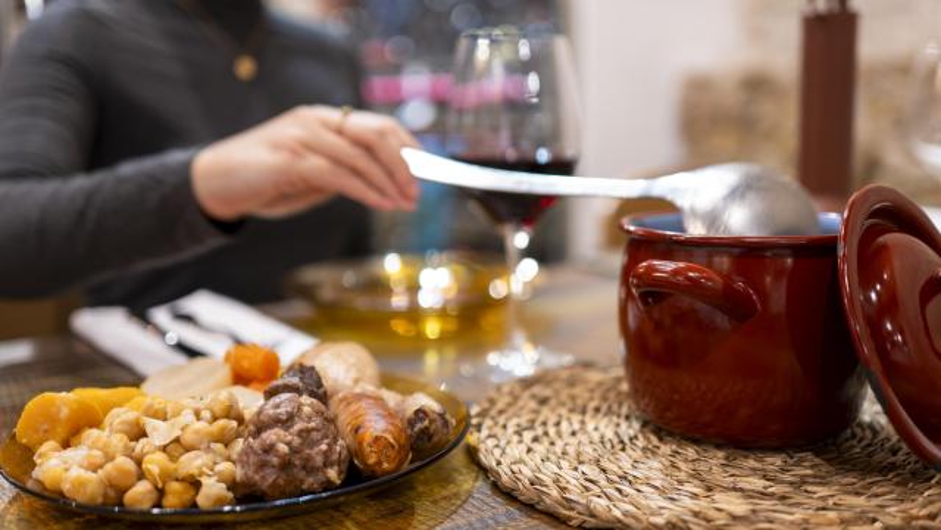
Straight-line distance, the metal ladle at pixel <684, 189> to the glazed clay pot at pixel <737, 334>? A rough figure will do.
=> The Euclidean distance from the metal ladle at pixel <684, 189> to the glazed clay pot at pixel <737, 334> measures 13 centimeters.
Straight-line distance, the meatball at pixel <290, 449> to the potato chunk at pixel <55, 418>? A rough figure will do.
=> The Euclidean distance from the meatball at pixel <290, 449> to the potato chunk at pixel <55, 418> measures 14 centimeters.
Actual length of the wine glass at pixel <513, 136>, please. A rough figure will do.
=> At its longest, the wine glass at pixel <513, 136> measures roughly 25 centimeters.
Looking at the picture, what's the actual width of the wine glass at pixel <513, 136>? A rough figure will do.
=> The wine glass at pixel <513, 136> measures 9 centimeters across.
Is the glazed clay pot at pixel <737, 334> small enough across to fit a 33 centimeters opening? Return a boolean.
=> True
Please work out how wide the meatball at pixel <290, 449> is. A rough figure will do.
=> Width-wise, the meatball at pixel <290, 449> comes in at 5 centimeters.
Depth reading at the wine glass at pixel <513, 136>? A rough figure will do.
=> The distance from the camera to the wine glass at pixel <513, 136> is 100 centimeters.
